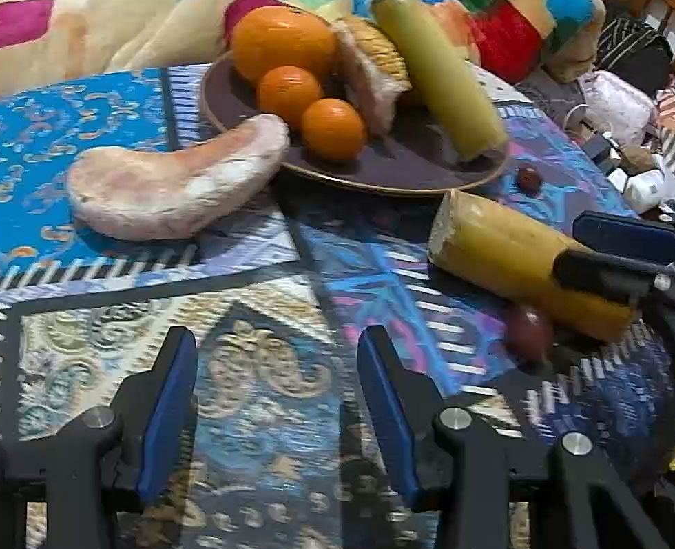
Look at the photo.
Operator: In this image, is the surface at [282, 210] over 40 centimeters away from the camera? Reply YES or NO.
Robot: NO
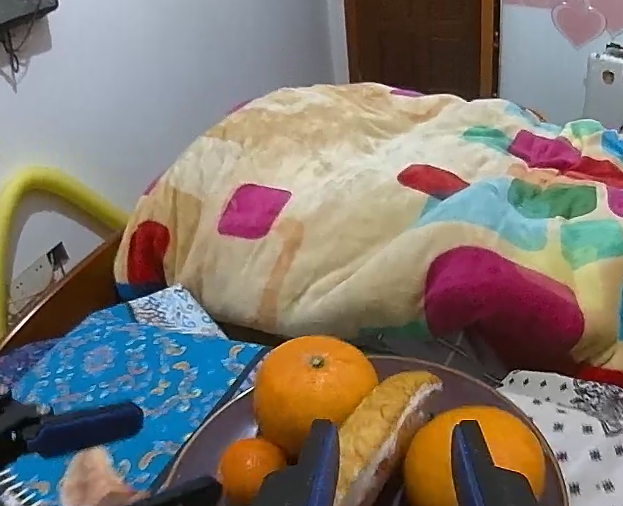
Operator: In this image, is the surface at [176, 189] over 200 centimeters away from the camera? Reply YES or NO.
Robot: NO
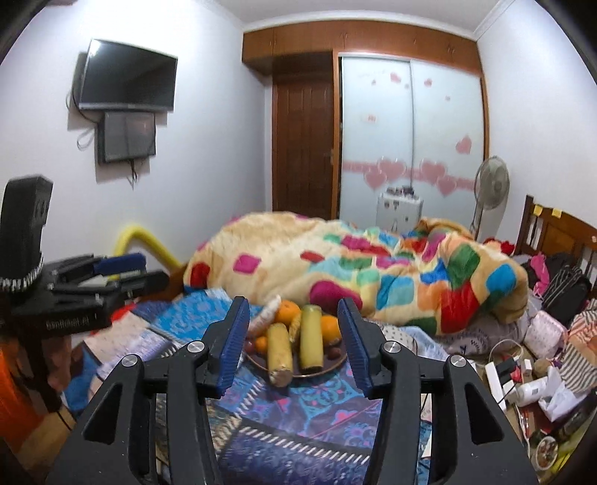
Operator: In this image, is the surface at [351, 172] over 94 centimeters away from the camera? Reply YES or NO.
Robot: YES
